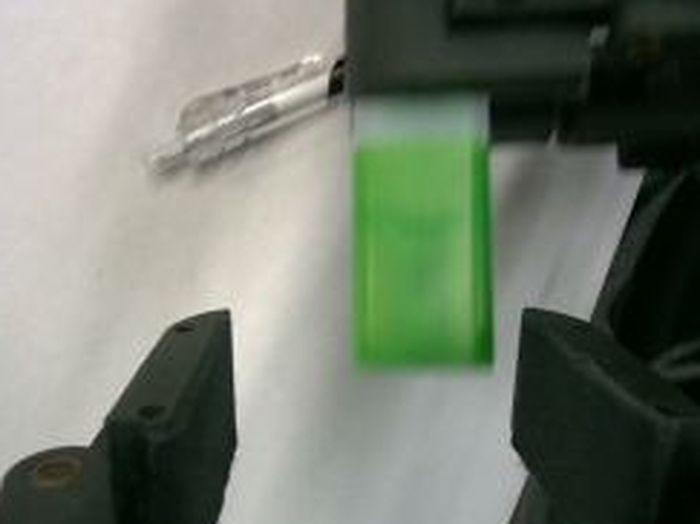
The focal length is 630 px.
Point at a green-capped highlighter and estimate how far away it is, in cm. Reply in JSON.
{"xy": [422, 133], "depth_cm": 11.8}
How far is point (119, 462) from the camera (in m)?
0.072
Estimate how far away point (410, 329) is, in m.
0.120
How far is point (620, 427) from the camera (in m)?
0.074
